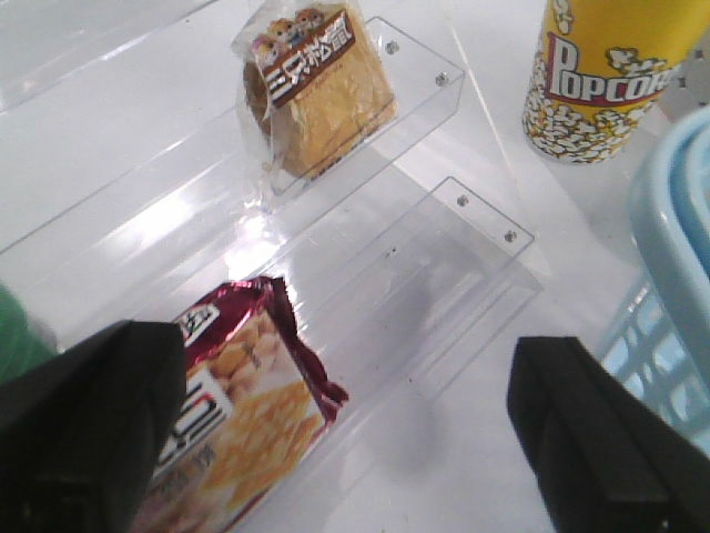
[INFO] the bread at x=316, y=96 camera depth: 10.7 inches
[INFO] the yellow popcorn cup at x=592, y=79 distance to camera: 14.8 inches
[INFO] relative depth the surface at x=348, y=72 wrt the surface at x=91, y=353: 7.6 inches
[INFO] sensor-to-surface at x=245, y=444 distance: 10.8 inches
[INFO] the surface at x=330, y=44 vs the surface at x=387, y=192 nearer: the surface at x=330, y=44
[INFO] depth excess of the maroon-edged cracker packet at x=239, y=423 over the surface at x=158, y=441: 6.8 inches
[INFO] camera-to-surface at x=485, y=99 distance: 19.5 inches
